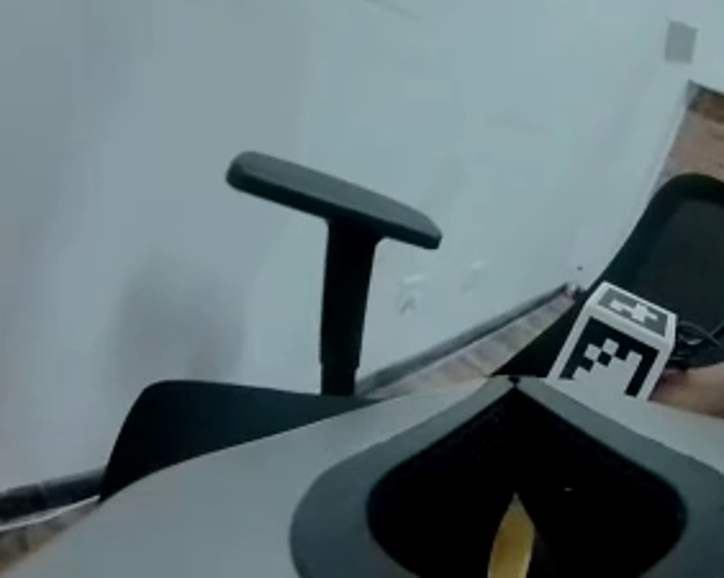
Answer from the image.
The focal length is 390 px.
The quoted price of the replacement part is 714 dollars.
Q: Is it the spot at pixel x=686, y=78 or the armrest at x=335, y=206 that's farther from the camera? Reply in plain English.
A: Probably the spot at pixel x=686, y=78.
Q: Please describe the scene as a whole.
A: The view is tilted, with a pale wall filling much of the background and a black office chair standing in front of it. A cube covered in black-and-white square patterns appears on the right, near the dark backrest. A dark, curved opening with a yellowish piece inside it occupies the bottom of the foreground.
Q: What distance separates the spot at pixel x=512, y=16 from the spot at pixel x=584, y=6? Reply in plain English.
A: It comes to 35.9cm.
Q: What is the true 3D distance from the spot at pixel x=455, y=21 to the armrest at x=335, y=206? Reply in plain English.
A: I'd say 54.2cm.
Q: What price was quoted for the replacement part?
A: The quoted price was 714 dollars.
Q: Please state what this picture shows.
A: The picture shows a black office chair with a T-shaped armrest near a pale wall, together with a cube bearing black-and-white marker patterns and part of a dark gripper in the foreground.
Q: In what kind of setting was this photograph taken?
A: Indoors, beside a pale wall.
